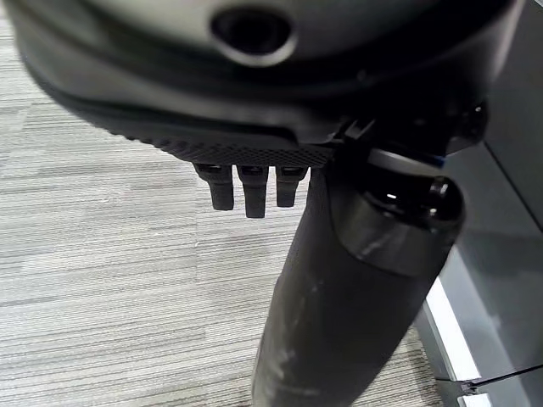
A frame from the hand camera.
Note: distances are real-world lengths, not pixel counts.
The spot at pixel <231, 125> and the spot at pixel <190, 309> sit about 58 cm from each other.
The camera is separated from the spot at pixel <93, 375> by 49 cm.
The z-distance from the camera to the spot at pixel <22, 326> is 52 cm.
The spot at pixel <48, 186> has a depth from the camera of 67 cm.
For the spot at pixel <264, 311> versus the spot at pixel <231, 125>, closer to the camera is the spot at pixel <231, 125>.
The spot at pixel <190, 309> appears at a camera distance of 56 cm.
